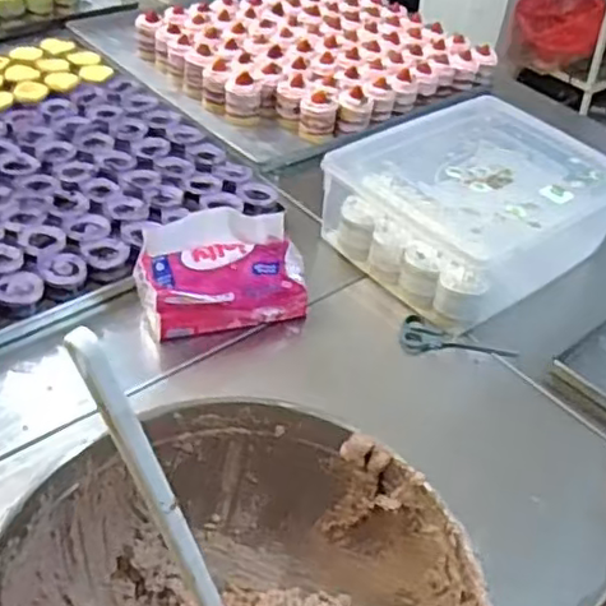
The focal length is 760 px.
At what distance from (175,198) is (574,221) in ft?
1.729

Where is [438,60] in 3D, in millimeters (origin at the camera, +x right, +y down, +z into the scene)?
(246, -441, 1401)

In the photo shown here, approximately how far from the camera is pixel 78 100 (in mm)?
1214

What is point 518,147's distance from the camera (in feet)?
3.561

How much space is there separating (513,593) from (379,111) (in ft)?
2.597

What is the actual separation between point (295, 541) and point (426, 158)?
1.829 feet

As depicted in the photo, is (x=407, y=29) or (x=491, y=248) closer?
(x=491, y=248)

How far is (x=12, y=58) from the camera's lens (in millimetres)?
1309

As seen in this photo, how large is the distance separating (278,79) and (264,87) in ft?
0.090

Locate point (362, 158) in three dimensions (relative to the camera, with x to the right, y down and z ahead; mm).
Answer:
(80, -192, 1022)

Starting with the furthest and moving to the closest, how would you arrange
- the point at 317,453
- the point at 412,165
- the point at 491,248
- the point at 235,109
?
the point at 235,109 → the point at 412,165 → the point at 491,248 → the point at 317,453

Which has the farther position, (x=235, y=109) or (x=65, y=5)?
(x=65, y=5)

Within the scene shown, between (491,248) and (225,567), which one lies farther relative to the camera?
(491,248)

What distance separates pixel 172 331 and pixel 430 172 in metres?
0.396

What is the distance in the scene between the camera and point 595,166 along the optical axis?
1059 mm

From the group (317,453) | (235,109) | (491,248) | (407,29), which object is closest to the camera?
(317,453)

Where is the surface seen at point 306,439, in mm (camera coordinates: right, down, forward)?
(3, 113, 629)

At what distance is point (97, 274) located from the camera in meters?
0.934

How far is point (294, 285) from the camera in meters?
0.931

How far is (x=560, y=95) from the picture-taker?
2.741 meters

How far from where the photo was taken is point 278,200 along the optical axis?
108.7 centimetres

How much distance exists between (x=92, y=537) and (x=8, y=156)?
66.6 cm

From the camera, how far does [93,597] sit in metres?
0.610
